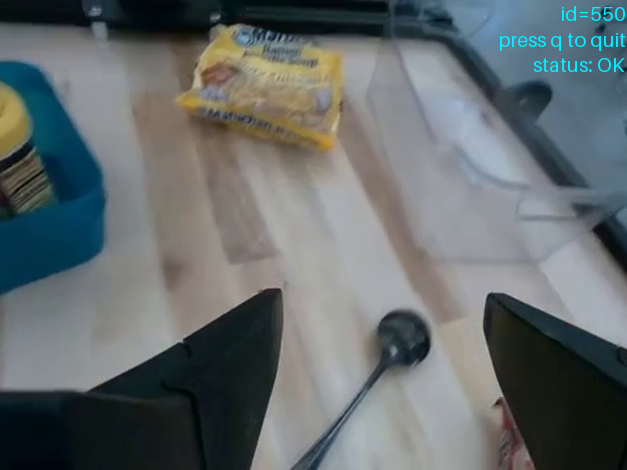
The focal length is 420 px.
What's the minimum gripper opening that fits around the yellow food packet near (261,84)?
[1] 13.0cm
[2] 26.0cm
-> 1
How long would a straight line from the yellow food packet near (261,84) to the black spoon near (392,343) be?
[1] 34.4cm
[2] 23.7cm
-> 2
